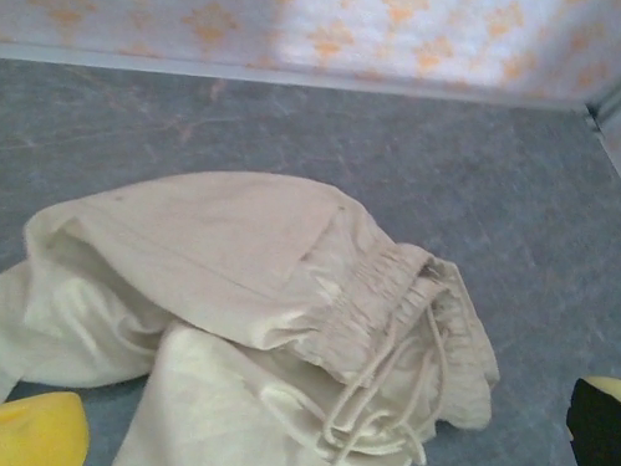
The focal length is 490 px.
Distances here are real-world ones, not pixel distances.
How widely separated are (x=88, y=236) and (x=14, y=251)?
0.334 ft

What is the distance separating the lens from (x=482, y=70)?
0.67m

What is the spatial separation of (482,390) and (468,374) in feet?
0.05

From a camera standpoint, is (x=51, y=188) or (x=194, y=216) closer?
(x=194, y=216)

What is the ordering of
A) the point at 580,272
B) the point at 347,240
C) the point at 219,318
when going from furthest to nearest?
the point at 580,272
the point at 347,240
the point at 219,318

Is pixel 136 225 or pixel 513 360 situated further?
pixel 513 360

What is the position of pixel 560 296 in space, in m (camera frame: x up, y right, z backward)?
(-0.070, 0.277, -0.536)

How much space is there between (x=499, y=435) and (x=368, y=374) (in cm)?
18.6

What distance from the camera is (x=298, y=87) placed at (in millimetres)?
571

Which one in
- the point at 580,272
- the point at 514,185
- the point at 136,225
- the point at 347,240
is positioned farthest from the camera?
the point at 514,185

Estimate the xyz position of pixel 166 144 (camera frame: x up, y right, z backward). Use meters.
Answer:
(0.086, -0.141, -0.477)

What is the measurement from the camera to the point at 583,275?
0.56 m

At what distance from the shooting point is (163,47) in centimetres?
53.8

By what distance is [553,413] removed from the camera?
1.514 feet

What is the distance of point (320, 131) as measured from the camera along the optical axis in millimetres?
547

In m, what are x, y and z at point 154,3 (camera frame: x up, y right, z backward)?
(0.234, -0.158, -0.492)

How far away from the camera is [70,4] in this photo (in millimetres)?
475

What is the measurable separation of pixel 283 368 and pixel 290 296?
0.05 meters

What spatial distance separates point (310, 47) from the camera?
57.9 centimetres

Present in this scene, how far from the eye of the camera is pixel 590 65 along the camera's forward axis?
0.70m

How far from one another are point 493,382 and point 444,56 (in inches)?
16.56

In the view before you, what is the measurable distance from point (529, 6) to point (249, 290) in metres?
0.51

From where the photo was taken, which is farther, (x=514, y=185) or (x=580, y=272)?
(x=514, y=185)
